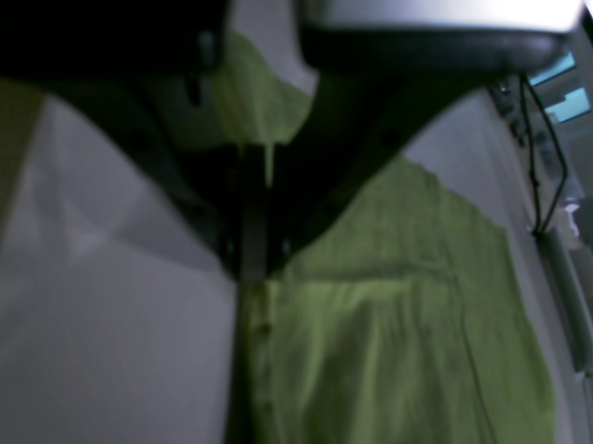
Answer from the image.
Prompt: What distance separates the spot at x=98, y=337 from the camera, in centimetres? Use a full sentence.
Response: Along the camera's viewing axis, the spot at x=98, y=337 is 7.8 centimetres out.

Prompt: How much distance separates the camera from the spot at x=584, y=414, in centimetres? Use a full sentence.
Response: In this image, the depth of the spot at x=584, y=414 is roughly 48.8 centimetres.

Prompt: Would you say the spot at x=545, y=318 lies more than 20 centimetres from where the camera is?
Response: Yes

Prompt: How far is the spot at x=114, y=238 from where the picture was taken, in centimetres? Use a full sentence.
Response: The estimated depth of the spot at x=114, y=238 from the camera is 8.7 centimetres.

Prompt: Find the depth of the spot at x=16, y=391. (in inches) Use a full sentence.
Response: The z-distance from the camera to the spot at x=16, y=391 is 2.6 inches.

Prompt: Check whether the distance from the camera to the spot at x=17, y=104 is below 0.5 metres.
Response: No

